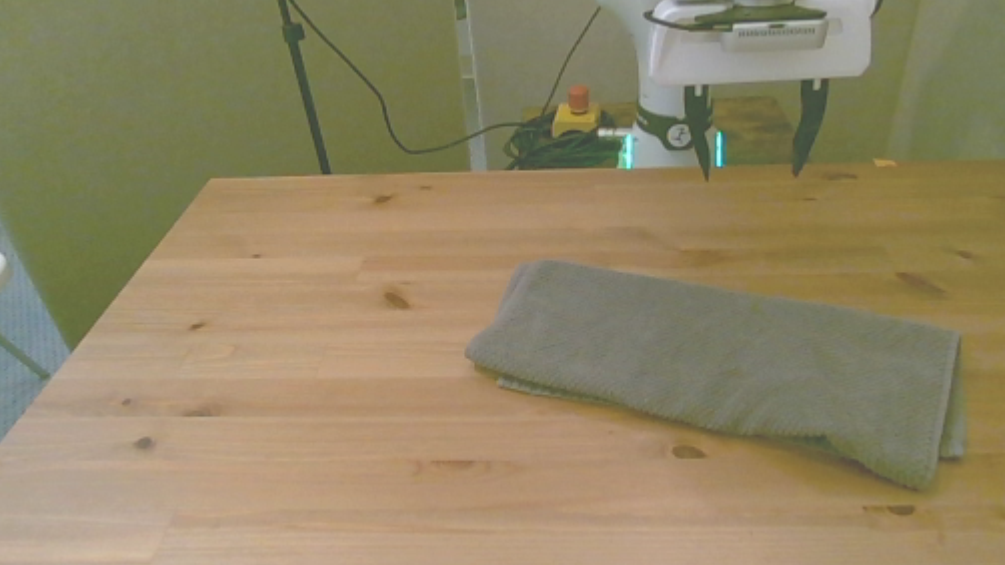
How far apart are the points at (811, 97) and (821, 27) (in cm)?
6.5
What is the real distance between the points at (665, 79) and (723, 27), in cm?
6.7
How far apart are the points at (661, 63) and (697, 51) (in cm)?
3.3
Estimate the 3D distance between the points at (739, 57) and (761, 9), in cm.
4.8
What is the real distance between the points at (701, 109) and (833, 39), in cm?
12.8
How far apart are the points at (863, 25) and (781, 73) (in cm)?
7.8
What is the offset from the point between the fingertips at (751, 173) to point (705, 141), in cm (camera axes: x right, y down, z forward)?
-5.0, -2.8, -2.6
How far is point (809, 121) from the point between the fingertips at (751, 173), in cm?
7.4
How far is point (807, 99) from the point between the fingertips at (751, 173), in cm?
8.9
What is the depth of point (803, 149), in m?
0.747
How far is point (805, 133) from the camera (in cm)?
73.9
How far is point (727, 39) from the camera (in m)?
0.696
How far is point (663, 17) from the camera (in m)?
0.679
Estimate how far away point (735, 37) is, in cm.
69.5
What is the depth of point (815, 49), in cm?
69.6
